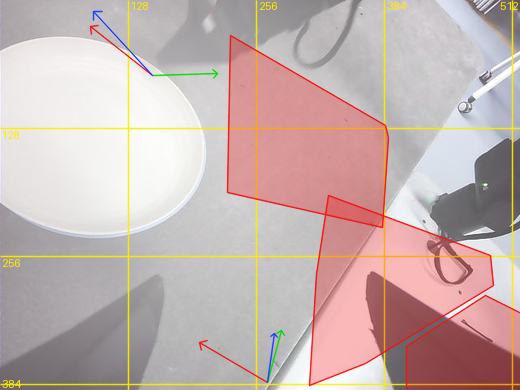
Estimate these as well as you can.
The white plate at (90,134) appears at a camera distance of 0.335 m.
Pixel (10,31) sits 0.372 m from the camera.
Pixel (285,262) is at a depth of 0.408 m.
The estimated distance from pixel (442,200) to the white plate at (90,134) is 0.453 m.
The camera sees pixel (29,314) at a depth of 0.287 m.
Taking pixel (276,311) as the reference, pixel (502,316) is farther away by 0.145 m.
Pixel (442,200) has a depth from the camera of 0.523 m.
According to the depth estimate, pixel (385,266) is 0.468 m from the camera.
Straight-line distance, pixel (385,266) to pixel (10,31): 0.492 m.
